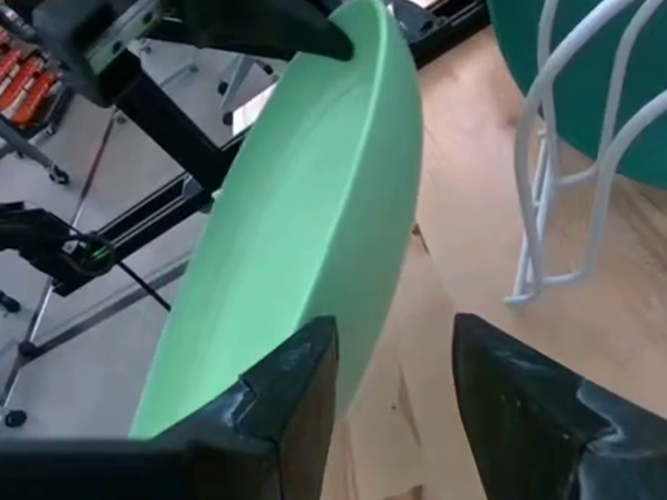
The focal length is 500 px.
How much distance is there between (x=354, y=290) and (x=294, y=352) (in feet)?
0.170

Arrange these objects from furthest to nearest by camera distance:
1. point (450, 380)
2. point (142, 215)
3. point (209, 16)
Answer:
1. point (142, 215)
2. point (450, 380)
3. point (209, 16)

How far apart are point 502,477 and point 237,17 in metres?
0.228

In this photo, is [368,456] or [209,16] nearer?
[209,16]

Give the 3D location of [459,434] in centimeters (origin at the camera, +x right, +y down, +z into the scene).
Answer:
(7.2, 10.5, 28.1)

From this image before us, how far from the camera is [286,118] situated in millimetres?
281

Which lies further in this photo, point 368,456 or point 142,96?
point 142,96

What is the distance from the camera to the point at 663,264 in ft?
0.874

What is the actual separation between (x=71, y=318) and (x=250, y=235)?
7.098ft

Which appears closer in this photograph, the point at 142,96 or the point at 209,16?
the point at 209,16

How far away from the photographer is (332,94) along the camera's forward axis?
0.254 metres

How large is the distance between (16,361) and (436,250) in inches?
90.05

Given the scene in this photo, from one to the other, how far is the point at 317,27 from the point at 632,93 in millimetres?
169

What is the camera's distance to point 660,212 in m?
0.284

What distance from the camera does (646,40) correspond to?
243 millimetres

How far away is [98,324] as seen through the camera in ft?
6.559

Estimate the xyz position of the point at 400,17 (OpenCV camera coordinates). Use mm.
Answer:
(70, -241, 516)

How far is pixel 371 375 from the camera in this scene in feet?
1.111

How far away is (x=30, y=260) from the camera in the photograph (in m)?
0.593

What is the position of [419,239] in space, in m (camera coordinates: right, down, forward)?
(0.066, -0.008, 0.385)

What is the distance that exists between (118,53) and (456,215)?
25.3 cm

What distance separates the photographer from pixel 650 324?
9.99 inches

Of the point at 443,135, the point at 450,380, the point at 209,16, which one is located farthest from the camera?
the point at 443,135
